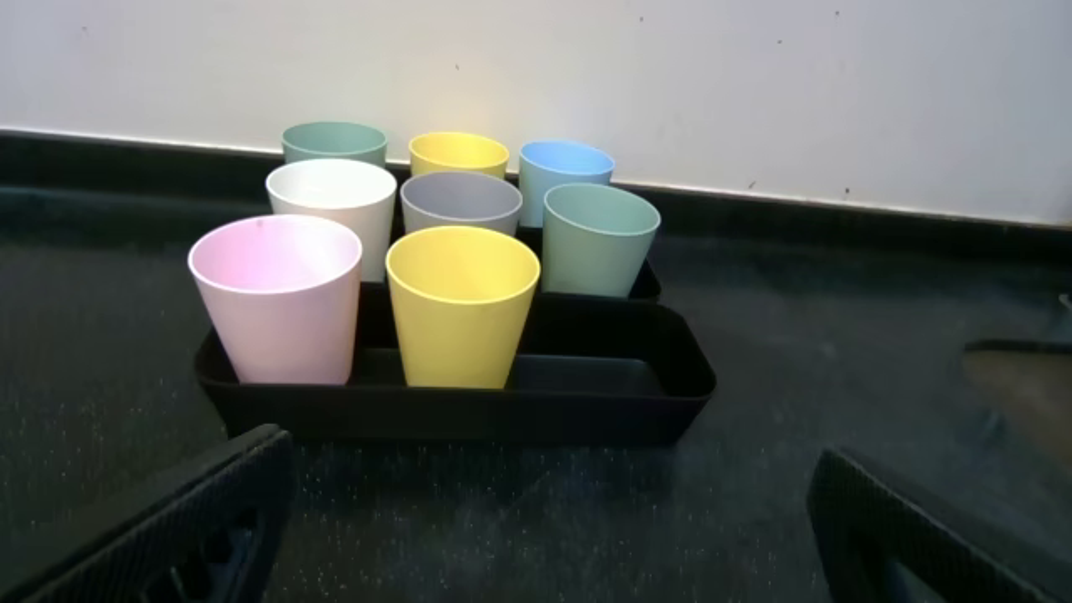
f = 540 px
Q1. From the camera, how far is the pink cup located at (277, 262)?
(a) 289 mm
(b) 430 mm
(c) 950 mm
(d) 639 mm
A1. a

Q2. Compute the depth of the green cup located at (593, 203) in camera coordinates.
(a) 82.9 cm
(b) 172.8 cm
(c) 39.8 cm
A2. c

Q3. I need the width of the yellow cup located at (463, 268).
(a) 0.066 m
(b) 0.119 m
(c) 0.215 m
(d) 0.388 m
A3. a

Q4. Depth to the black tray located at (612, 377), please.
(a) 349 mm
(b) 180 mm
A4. a

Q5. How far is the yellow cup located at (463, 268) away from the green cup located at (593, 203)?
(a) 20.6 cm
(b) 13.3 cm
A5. b

